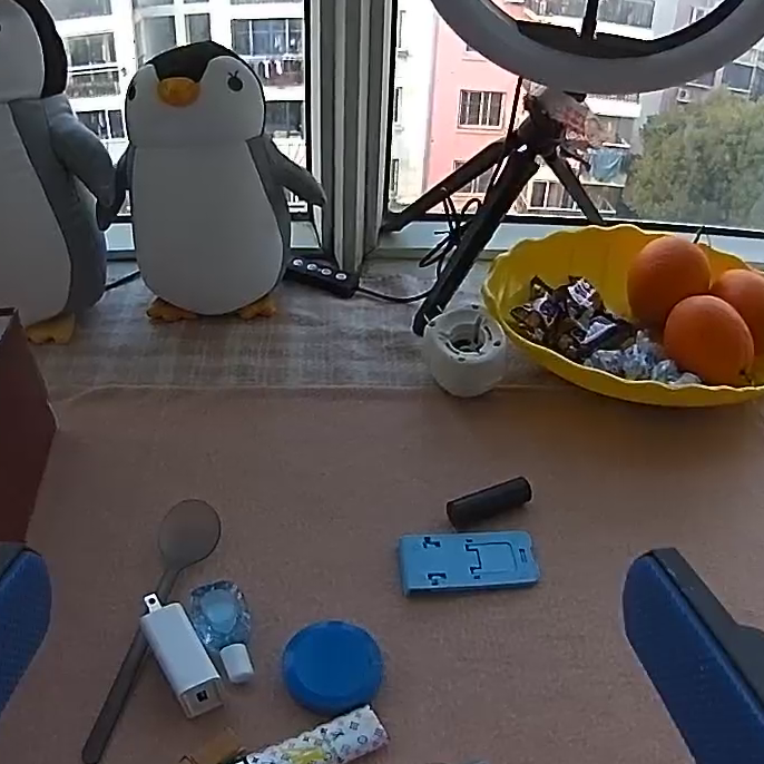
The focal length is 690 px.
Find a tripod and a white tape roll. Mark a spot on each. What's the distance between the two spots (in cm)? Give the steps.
Tripod: pixel (538, 139), depth ≈ 48.4 cm
White tape roll: pixel (463, 340), depth ≈ 48.6 cm
Gap in the image plane ≈ 16.3 cm
Depth gap = 48.6 − 48.4 = 0.2 cm
Straight-line distance = √(gap in the image plane² + depth gap²) = √(16.3² + 0.2²) = 16.3 cm
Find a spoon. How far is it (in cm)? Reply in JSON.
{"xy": [192, 526], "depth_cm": 38.2}
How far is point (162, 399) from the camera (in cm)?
47.6
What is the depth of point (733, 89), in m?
0.56
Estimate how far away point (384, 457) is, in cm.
44.0
